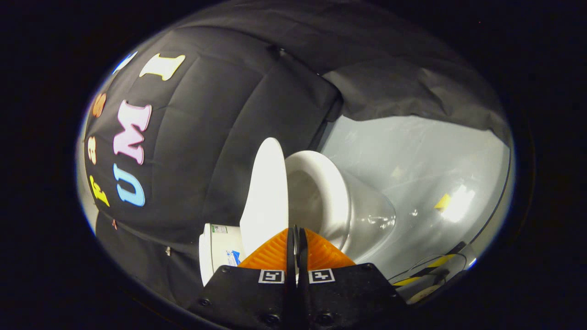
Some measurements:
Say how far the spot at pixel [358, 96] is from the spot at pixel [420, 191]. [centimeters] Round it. 62
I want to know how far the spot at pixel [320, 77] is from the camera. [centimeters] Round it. 65
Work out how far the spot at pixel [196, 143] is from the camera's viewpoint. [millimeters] 576
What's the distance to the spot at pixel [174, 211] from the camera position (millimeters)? 705
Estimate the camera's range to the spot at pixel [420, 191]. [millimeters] 399
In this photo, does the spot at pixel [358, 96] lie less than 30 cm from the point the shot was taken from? No
